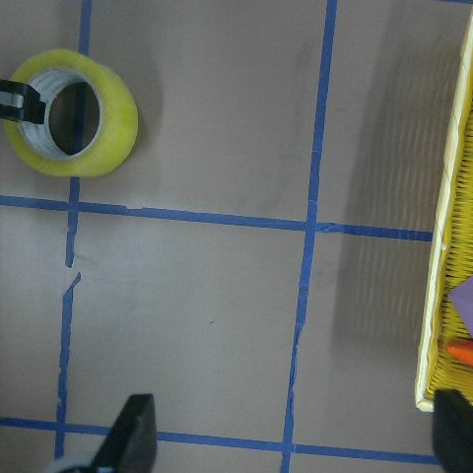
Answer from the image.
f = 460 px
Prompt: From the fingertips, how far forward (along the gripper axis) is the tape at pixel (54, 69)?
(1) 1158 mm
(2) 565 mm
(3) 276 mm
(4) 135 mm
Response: 3

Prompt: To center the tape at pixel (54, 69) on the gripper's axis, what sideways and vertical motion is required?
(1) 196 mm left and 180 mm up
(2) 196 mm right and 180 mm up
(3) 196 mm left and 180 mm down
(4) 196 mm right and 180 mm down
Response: 1

